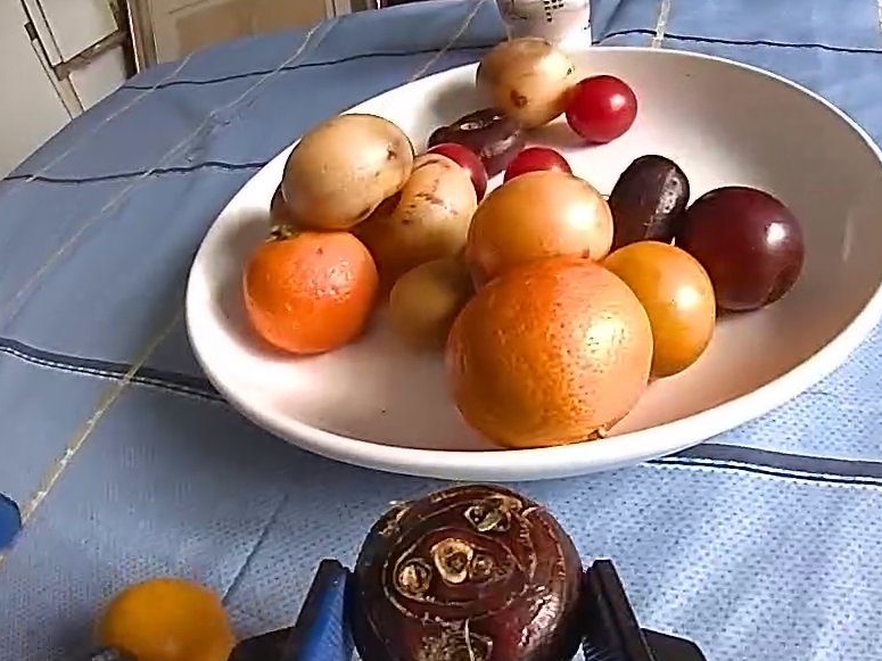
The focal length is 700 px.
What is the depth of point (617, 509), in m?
0.18
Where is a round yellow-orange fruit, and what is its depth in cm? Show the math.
Position in the image: (551, 348)
Opposite edges: (447, 366), (650, 339)
Span in the image = sqrt((650 - 447)^2 + (366 - 339)^2) = 205 px
Actual span ≈ 4.6 cm
Depth = focal length * actual span / span in the image = 700 * 4.6 / 205 = 15.7 cm
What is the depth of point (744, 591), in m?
0.16
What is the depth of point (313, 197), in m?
0.21
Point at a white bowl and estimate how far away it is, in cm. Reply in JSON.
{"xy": [373, 404], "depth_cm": 21.4}
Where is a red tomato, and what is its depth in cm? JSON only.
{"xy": [601, 107], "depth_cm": 28.4}
